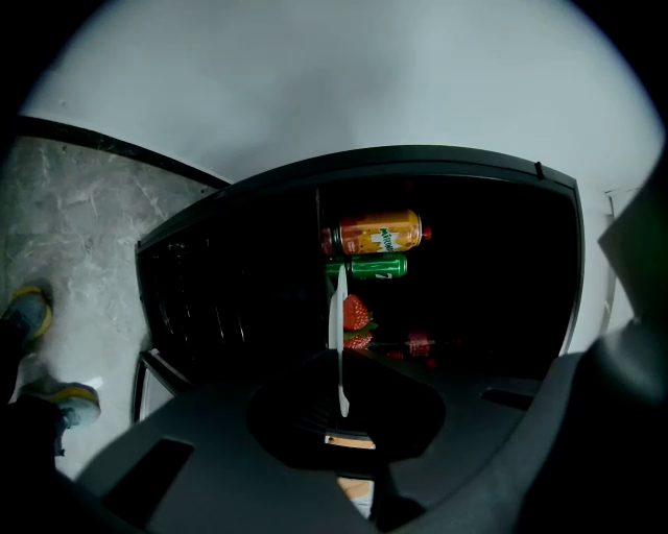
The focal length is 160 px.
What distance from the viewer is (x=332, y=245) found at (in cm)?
22.6

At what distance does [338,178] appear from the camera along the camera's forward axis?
140 millimetres

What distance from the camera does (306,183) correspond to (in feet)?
0.48

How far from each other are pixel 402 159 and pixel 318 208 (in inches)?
3.75

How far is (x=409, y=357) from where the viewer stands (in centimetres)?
25.8

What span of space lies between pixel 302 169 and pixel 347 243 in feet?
0.36

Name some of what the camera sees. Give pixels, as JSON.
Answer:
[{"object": "plate", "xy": [337, 312]}]

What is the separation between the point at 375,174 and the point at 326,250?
0.13 m

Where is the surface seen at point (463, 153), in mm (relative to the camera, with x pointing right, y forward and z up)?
(126, 109, 113)

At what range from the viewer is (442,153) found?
4.51 inches

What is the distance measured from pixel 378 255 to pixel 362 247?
0.314 ft

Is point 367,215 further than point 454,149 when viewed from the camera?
Yes

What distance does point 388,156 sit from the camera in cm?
12.6

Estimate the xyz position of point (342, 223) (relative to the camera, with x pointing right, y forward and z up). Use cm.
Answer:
(1.0, 21.0, 6.1)

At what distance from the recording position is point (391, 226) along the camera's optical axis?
0.20 metres

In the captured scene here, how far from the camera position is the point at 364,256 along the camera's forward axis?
30.9 centimetres
